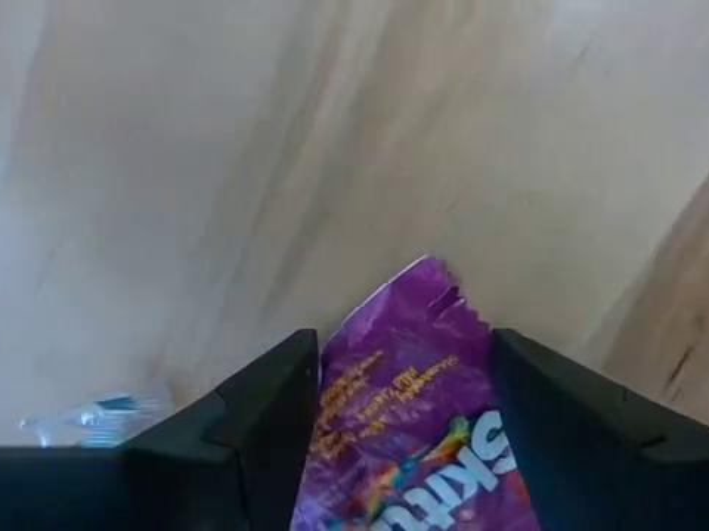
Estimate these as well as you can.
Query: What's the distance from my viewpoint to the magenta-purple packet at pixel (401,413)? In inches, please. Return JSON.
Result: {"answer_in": 4.2}
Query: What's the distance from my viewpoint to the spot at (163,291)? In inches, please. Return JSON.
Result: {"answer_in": 4.4}
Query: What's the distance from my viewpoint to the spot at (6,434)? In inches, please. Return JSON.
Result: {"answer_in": 5.1}
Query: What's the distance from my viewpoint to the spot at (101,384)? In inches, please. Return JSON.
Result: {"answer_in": 4.8}
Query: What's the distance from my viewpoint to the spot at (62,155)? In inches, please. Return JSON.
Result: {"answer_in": 4.2}
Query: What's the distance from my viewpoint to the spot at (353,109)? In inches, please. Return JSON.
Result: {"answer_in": 3.8}
